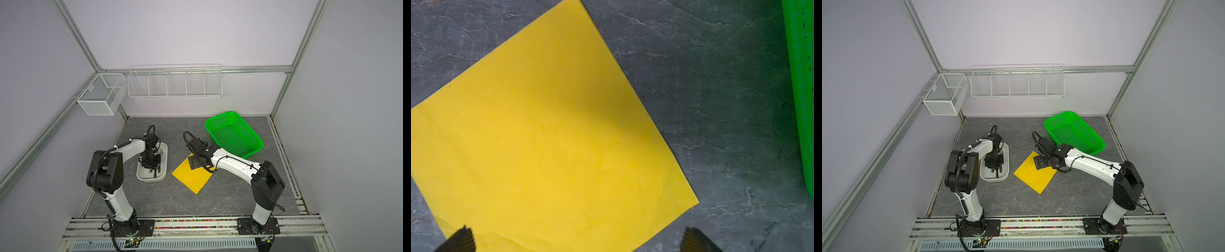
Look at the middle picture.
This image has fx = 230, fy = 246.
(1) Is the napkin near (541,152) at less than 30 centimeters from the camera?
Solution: Yes
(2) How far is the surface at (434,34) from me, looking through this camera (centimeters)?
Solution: About 17.8 centimeters
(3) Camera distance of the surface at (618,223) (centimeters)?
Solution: About 20.6 centimeters
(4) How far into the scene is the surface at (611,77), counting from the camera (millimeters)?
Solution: About 197 millimeters
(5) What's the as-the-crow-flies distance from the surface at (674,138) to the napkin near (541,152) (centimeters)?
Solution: About 11.4 centimeters
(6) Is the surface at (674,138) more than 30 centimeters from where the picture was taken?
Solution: No
